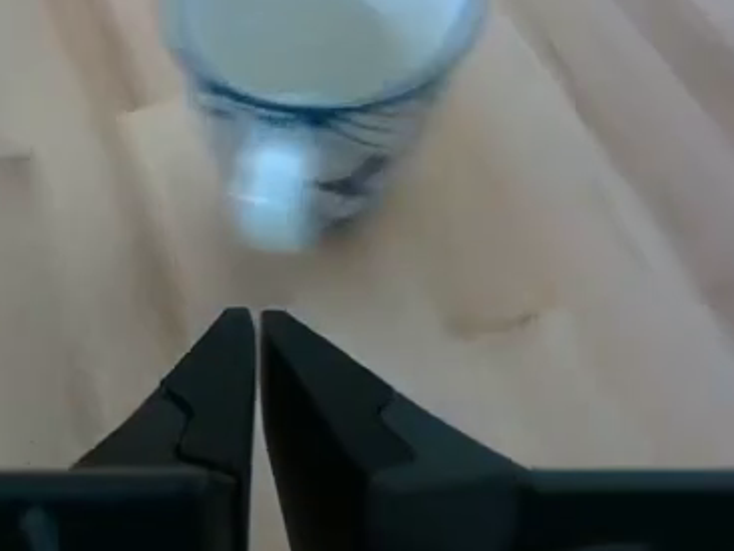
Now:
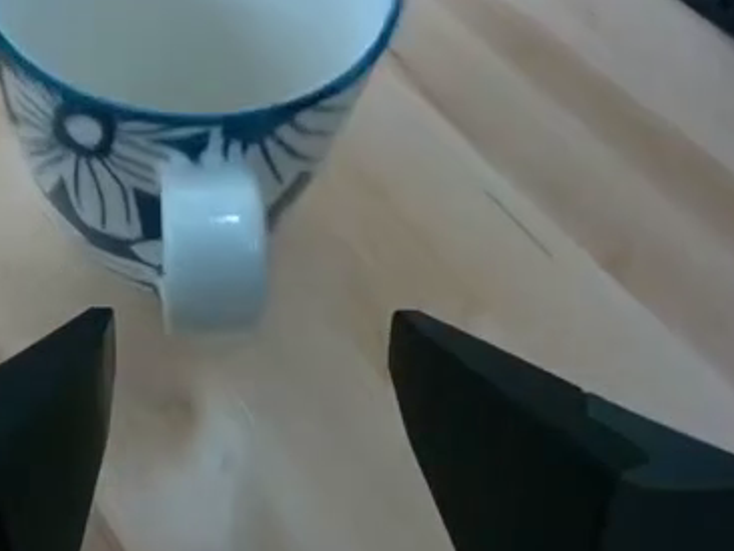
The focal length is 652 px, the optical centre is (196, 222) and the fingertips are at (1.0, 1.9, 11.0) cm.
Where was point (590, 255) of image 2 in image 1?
[688, 277]
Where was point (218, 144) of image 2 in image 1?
[296, 125]
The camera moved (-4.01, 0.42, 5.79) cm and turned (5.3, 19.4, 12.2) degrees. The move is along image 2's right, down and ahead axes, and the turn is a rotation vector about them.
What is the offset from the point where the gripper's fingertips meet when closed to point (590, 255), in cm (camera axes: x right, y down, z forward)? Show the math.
Match in image 1: (688, 277)
Lens distortion: small
Corrected for the turn = (688, 277) rotated by (-5.3, -19.4, -12.2) degrees = (412, 257)
Shift in x = 412 - 590 = -178 px
Pixels from centre = 412 - 196 = 216 px
Depth = (focal length · move right - pixels from centre · move ahead) / shift = (652 · (-4.01) - 216 · 5.79) / (-178) = (-2614.52 - 1250.64) / (-178) = -3865.16 / (-178) = 21.7 cm
Right of the camera ≈ 13.3 cm
Down from the camera ≈ 1.1 cm
Offset = (right, down, depth) - fingertips = (13.3, 1.1, 21.7) - (1.0, 1.9, 11.0) = (12.3, -0.8, 10.7) cm
Is that point where the fingertips would close? no
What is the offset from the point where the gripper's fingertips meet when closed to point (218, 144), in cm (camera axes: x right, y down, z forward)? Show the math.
Match in image 1: (296, 125)
Lens distortion: small
Corrected for the turn = (296, 125) rotated by (-5.3, -19.4, -12.2) degrees = (58, 190)
Shift in x = 58 - 218 = -160 px
Pixels from centre = 58 - 196 = -138 px
Depth = (focal length · move right - pixels from centre · move ahead) / shift = (652 · (-4.01) - (-138) · 5.79) / (-160) = (-2614.52 - (-799.02)) / (-160) = -1815.5 / (-160) = 11.3 cm
Right of the camera = (x - centre x) · depth / focal length = (218 - 196) · 11.3 / 652 = 0.4 cm
Down from the camera = (y - centre y) · depth / focal length = (144 - 222) · 11.3 / 652 = -1.4 cm
Offset = (right, down, depth) - fingertips = (0.4, -1.4, 11.3) - (1.0, 1.9, 11.0) = (-0.6, -3.3, 0.3) cm
Is that point where the fingertips would close? no
